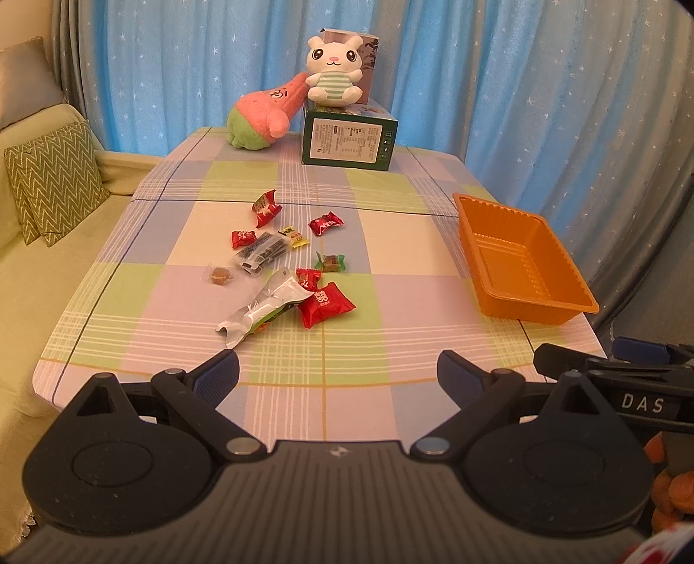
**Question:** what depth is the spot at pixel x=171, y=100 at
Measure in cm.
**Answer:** 101.6

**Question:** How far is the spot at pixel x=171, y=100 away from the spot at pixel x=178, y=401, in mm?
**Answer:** 1329

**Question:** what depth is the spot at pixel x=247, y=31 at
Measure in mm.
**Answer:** 782

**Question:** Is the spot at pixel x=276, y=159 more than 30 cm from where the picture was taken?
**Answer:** Yes

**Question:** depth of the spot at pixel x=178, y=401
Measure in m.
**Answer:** 0.074

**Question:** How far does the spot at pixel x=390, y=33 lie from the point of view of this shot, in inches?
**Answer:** 27.9

